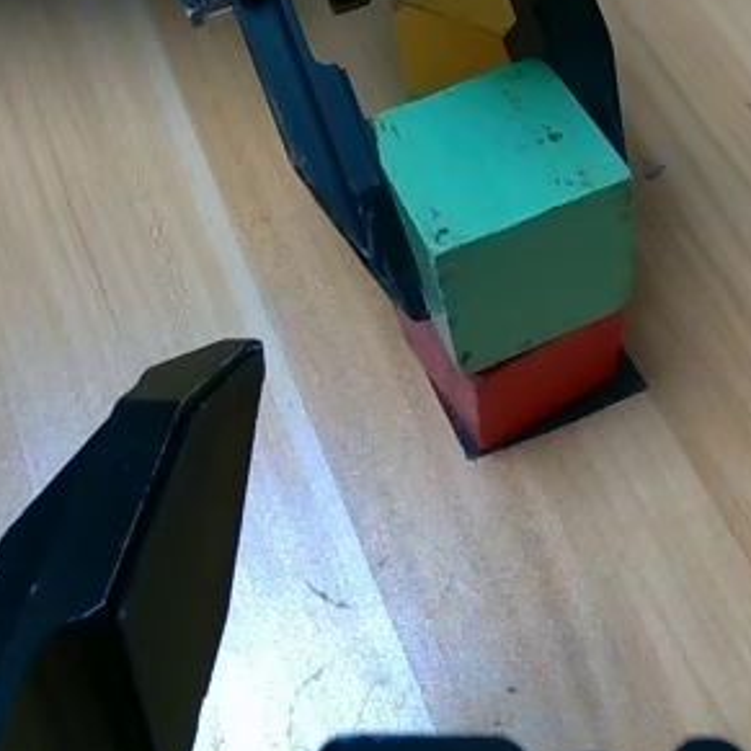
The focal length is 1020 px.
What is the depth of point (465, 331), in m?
0.201
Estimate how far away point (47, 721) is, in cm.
7.6
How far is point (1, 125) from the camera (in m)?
0.302
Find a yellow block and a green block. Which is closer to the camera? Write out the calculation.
Yellow block: at (455, 32), depth ~ 27.2 cm
Green block: at (509, 215), depth ~ 18.6 cm
Depths: 18.6 < 27.2
Closer: green block
